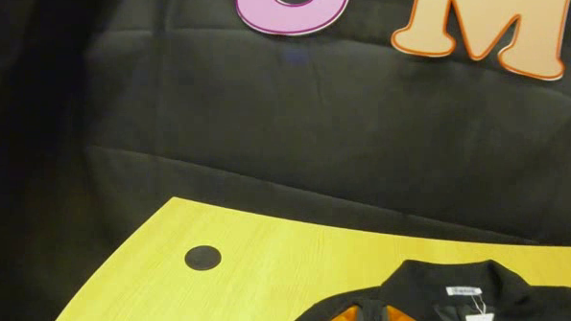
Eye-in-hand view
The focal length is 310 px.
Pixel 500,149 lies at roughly 0.44 metres from the camera.
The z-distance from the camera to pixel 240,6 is 0.56 metres.
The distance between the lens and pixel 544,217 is 0.43 metres.
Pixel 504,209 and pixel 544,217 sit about 0.10 metres from each other.
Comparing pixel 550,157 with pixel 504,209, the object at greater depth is pixel 504,209.
